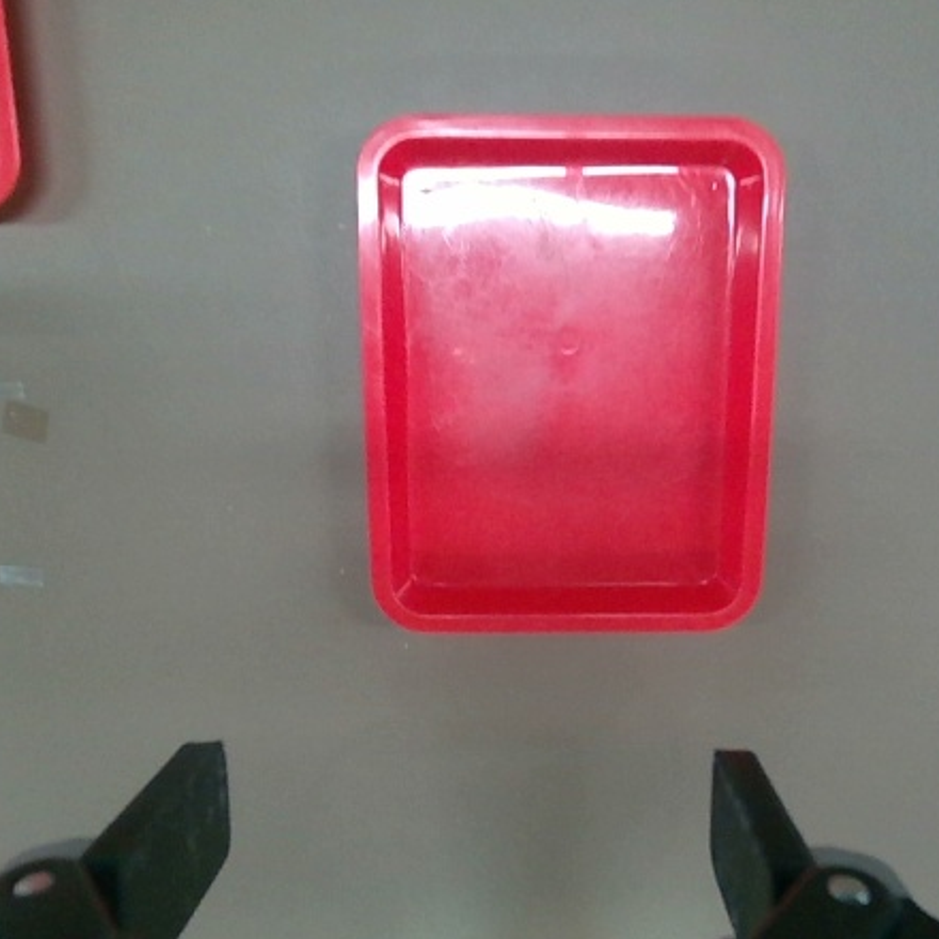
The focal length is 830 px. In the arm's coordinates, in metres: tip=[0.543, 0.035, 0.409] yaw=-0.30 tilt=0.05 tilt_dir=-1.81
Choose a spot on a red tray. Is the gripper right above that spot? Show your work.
Red tray: at (573, 272)
Going straight down, the gripper lands at: (508, 455)
Error right in the image ≈ 0.045 m
Error up in the image ≈ 0.123 m
Image right, in the arm's axes = (cos(yaw), sin(yaw)) = (cos(-0.30), sin(-0.30)) = (0.955, -0.296)
Image up, in the arm's axes = (-sin(yaw), cos(yaw)) = (0.296, 0.955)
Move = error right × image right + error up × image up = 0.045 × (0.955, -0.296) + 0.123 × (0.296, 0.955) = (0.079, 0.104) m
New position = tip + move = (0.543, 0.035) + (0.079, 0.104) = (0.622, 0.139) m
Distance to move = √(0.079² + 0.104²) = 0.131 m
Lined up (within 0.02 m)? 0.131 ≥ 0.02, so no
